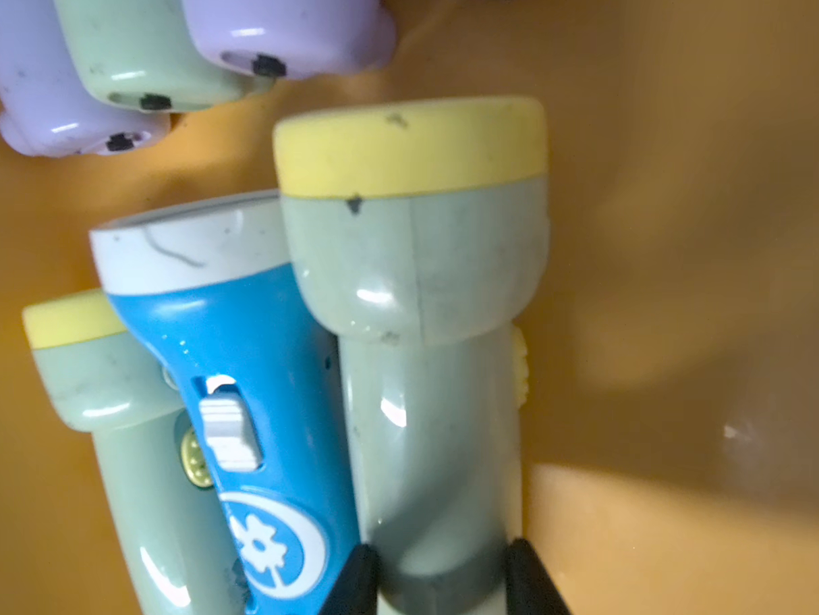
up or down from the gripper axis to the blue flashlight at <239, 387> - Up.
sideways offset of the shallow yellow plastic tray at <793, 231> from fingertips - Right by 6.5 cm.
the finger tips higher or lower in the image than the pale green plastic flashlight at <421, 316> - Lower.
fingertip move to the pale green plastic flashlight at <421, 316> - Left by 0.2 cm; up by 5.6 cm; back by 0.5 cm.
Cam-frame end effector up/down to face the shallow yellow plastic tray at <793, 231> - Up.
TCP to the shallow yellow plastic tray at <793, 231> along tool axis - 1.7 cm.
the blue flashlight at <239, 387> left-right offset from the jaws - Left by 3.8 cm.
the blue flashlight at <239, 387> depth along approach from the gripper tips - 1.0 cm.
